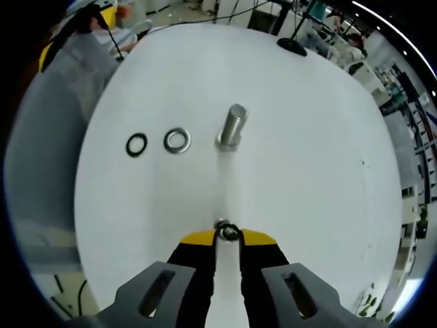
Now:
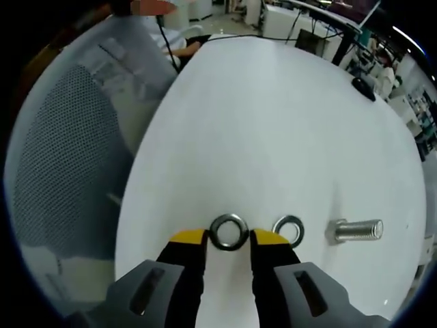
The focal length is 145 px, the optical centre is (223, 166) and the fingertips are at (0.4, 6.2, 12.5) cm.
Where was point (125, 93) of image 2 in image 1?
[84, 90]
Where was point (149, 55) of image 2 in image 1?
[100, 57]
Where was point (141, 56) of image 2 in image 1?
[95, 59]
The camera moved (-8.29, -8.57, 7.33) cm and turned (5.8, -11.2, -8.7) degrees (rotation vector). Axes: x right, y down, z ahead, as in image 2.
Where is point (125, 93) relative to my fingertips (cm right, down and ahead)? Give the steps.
Match in image 1: (84, 90)
Lens distortion: too large to triangulate
Depth by eye ≈ 16.5 cm
Right of the camera ≈ -15.2 cm
Down from the camera ≈ -11.3 cm
From the fingertips = (right, down, depth) - fingertips = (-15.2, -11.3, 16.5) - (0.4, 6.2, 12.5) = (-15.6, -17.5, 4.0) cm
Would the fingertips close on that exact spot? no
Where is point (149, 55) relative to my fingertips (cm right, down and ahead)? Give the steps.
Match in image 1: (100, 57)
Lens distortion: too large to triangulate
Depth by eye ≈ 14.9 cm
Right of the camera ≈ -11.3 cm
Down from the camera ≈ -17.0 cm
From the fingertips = (right, down, depth) - fingertips = (-11.3, -17.0, 14.9) - (0.4, 6.2, 12.5) = (-11.7, -23.2, 2.4) cm
Would the fingertips close on that exact spot? no
